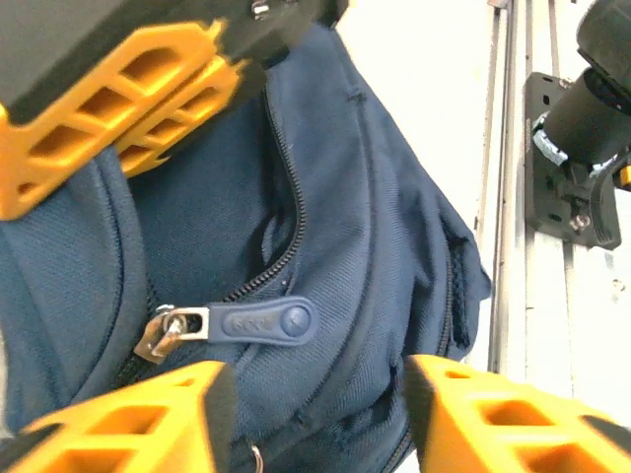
So is pixel (523, 39) further from the camera than 20 centimetres, would you say?
yes
What is the distance between the camera and pixel (237, 102)? A rough figure will do.
around 10 centimetres
Pixel (168, 62) to pixel (523, 39), how far? A rough figure will do.
around 50 centimetres
How much extra distance from the camera does pixel (206, 352) have compared with pixel (64, 414)? A rough figure will do.
around 4 centimetres
Is pixel (79, 420) less than 10 centimetres away from where the picture was taken?
yes
